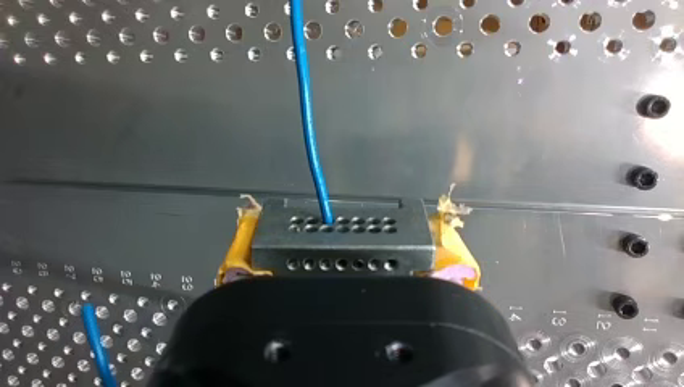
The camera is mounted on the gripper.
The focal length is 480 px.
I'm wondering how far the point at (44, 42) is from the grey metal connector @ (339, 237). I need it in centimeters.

24.0 centimeters

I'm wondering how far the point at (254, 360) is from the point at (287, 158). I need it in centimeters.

18.2 centimeters

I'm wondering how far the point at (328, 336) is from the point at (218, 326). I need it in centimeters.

1.8 centimeters

